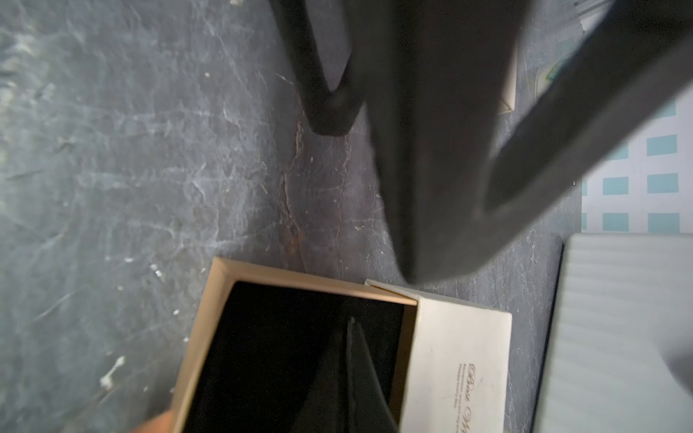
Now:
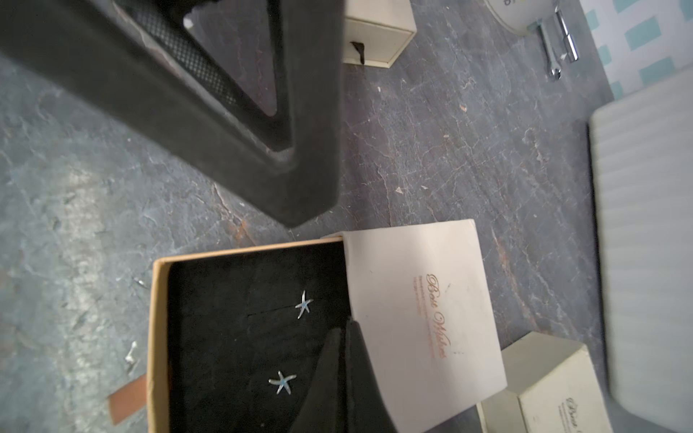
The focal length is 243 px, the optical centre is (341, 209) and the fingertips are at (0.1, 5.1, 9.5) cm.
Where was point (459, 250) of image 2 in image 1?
[496, 344]
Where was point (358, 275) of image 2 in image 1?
[421, 350]
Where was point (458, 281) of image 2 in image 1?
[487, 377]
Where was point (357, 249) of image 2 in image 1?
[424, 319]
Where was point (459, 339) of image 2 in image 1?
out of view
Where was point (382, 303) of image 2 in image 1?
[431, 387]
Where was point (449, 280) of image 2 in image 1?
[483, 374]
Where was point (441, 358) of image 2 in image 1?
out of view
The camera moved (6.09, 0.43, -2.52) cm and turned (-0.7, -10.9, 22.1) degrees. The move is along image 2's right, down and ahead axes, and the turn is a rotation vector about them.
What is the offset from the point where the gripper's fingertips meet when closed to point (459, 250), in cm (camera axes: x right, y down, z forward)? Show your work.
Same point in image 1: (496, 344)
Lens distortion: small
Corrected for the turn = (496, 344) rotated by (0.7, 10.9, -22.1) degrees = (619, 275)
Parallax in x = 619 - 459 = 160 px
Pixels from centre = 619 - 341 = 278 px
Depth = (focal length * move right - pixels from centre * move ahead) / parallax = (243 * 6.09 - 278 * (-2.52)) / 160 = (1479.87 - (-700.56)) / 160 = 2180.43 / 160 = 13.6 cm
Right of the camera ≈ 6.7 cm
Down from the camera ≈ 2.1 cm
Offset = (right, down, depth) - fingertips = (6.7, 2.1, 13.6) - (0.1, 5.1, 9.5) = (6.6, -3.0, 4.1) cm
If I closed now, would that point be between the fingertips? no
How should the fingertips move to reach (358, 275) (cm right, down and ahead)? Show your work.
Same point in image 1: (421, 350)
Lens distortion: small
Corrected for the turn = (421, 350) rotated by (0.7, 10.9, -22.1) degrees = (528, 307)
Parallax in x = 528 - 358 = 170 px
Pixels from centre = 528 - 341 = 187 px
Depth = (focal length * move right - pixels from centre * move ahead) / parallax = (243 * 6.09 - 187 * (-2.52)) / 170 = (1479.87 - (-471.24)) / 170 = 1951.11 / 170 = 11.5 cm
Right of the camera ≈ 0.8 cm
Down from the camera ≈ 2.9 cm
Offset = (right, down, depth) - fingertips = (0.8, 2.9, 11.5) - (0.1, 5.1, 9.5) = (0.7, -2.2, 2.0) cm
If I closed now, would that point be between the fingertips? no
